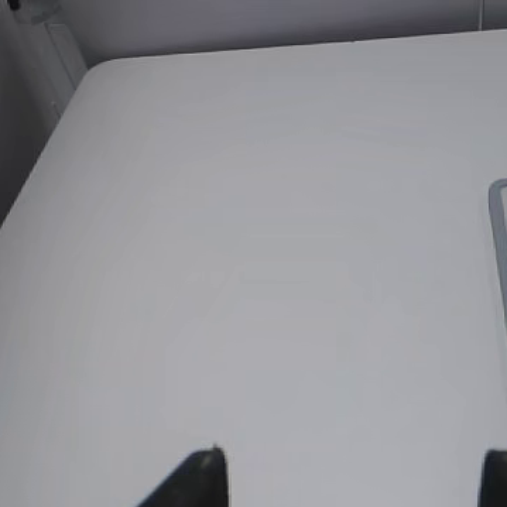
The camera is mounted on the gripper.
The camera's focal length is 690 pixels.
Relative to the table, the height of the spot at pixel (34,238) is 0.00 m.
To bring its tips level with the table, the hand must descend 0.22 m.
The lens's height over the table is 0.33 m.
